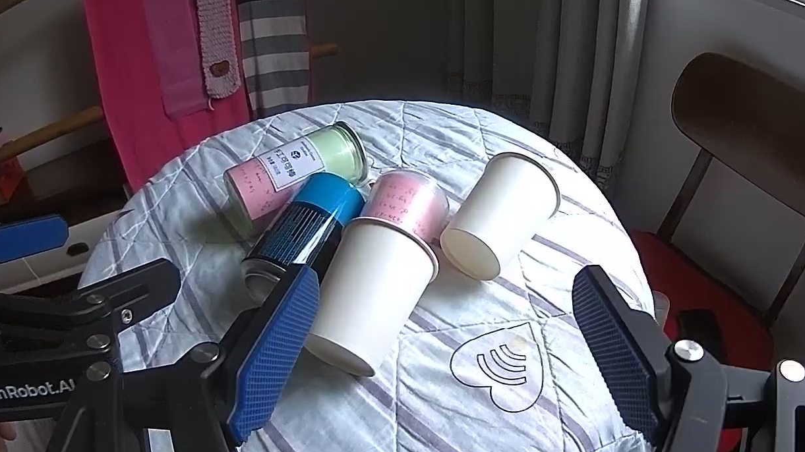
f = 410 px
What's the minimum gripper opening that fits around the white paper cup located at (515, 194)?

5.7 cm

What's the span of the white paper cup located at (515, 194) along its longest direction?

10.3 cm

